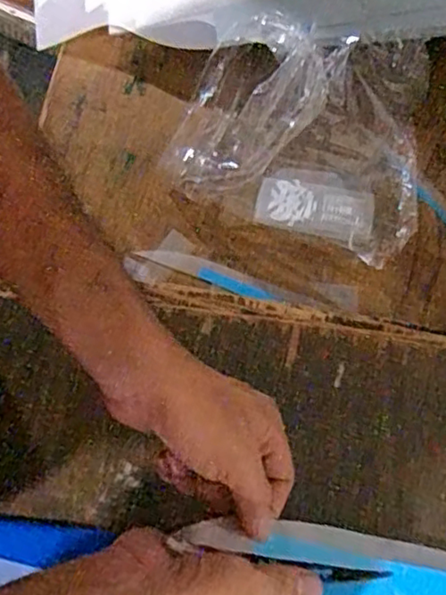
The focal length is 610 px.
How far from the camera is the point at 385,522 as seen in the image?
44.7cm

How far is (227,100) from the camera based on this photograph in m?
0.58

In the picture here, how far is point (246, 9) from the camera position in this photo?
57.0 centimetres

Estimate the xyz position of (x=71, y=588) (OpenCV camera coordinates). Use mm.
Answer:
(-70, 130, 319)

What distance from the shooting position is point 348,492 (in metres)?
0.46

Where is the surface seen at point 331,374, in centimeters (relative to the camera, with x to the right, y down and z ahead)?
(8.3, 5.4, 48.4)

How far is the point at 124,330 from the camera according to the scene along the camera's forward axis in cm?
34.6

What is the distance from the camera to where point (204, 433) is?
35.1 centimetres

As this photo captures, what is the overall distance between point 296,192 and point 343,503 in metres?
0.26

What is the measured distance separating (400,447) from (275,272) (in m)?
0.18

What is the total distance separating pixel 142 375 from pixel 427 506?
233 millimetres

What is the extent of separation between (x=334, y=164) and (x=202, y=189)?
13.1 cm

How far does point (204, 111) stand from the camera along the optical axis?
58.7 centimetres

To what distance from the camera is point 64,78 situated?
24.48 inches

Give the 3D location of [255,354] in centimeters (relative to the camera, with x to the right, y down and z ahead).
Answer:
(2.6, 3.9, 49.2)

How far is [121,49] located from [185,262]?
0.25m

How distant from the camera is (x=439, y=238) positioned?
540 millimetres
